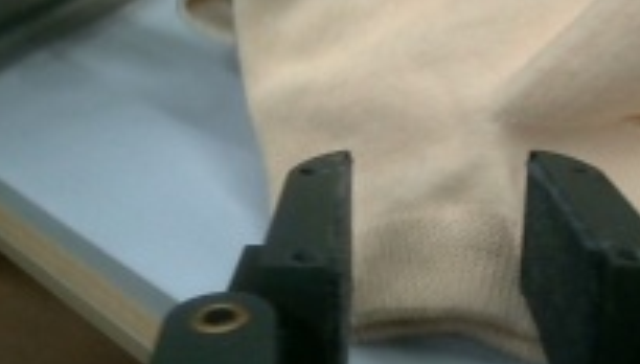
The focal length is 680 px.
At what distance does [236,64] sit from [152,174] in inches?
1.63

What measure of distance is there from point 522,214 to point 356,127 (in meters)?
0.03

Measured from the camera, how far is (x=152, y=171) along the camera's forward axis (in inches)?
6.02

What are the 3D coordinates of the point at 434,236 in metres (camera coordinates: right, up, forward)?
(0.017, -0.008, 0.096)

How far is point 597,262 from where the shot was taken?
0.07 metres

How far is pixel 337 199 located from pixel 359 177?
0.03m

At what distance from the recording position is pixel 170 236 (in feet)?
0.45

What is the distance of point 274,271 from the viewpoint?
0.07 meters

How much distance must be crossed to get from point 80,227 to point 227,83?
52 millimetres

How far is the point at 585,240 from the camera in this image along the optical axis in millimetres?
69

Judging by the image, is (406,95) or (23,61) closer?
(406,95)

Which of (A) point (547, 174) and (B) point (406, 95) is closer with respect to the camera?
(A) point (547, 174)

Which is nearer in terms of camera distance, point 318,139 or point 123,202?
point 318,139

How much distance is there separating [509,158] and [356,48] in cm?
3.9

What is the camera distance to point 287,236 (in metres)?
0.07

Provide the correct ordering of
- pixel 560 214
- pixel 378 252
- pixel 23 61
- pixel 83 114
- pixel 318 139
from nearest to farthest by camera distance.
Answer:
pixel 560 214, pixel 378 252, pixel 318 139, pixel 83 114, pixel 23 61

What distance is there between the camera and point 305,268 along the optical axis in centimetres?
6.6

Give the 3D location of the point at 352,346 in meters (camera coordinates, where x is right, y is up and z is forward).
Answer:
(0.005, -0.025, 0.102)

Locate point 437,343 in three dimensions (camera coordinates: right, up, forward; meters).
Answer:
(0.018, -0.024, 0.101)

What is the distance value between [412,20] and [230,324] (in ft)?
0.28

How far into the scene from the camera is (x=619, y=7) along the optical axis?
0.10 m

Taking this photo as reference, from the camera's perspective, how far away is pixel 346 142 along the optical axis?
117 millimetres

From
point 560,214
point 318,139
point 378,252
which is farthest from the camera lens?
point 318,139
